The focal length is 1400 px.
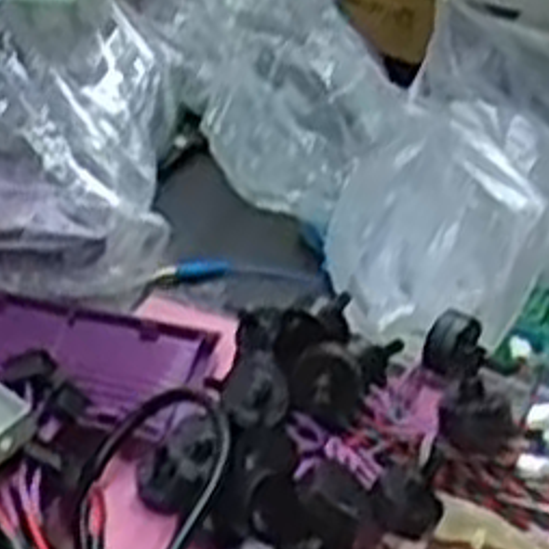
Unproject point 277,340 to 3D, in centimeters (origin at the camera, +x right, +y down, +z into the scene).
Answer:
(0.1, 2.7, 58.4)

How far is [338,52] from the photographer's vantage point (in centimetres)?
88.1

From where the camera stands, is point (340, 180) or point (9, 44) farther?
point (340, 180)

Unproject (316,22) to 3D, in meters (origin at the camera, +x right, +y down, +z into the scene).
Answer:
(0.027, -0.163, 0.907)

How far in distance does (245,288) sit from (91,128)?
0.392ft

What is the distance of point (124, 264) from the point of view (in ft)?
2.341

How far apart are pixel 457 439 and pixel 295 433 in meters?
0.066

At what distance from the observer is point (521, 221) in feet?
1.974

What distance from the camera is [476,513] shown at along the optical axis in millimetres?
569

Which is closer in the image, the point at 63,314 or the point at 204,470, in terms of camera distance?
the point at 204,470

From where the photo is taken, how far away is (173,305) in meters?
0.731

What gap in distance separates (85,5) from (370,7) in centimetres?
32.5

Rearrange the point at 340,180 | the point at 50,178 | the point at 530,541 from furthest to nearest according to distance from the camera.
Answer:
the point at 340,180 → the point at 50,178 → the point at 530,541

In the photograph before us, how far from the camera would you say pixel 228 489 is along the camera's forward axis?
559mm

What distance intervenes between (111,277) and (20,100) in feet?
0.336

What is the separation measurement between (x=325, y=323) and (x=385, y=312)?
0.059m

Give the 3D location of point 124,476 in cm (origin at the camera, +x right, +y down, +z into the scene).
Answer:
(-6.6, 8.8, 61.4)

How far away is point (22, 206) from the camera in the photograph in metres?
0.706

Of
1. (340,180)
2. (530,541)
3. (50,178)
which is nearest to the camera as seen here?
(530,541)

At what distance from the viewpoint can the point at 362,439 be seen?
0.576 metres

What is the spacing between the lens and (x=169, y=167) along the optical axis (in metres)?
0.856

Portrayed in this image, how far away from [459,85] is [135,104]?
0.686 feet
